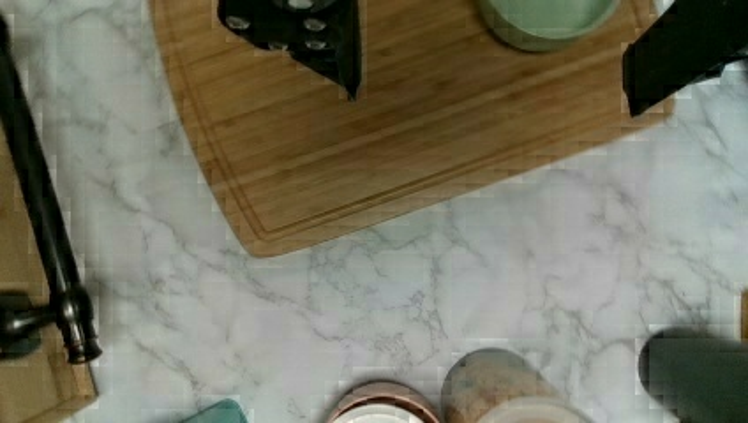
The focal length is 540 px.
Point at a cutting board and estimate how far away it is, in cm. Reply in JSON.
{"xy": [397, 133], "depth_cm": 48.4}
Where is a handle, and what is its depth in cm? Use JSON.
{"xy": [39, 219], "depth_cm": 40.6}
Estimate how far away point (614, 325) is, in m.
0.49
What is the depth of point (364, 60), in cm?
48.3
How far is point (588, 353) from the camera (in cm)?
49.2
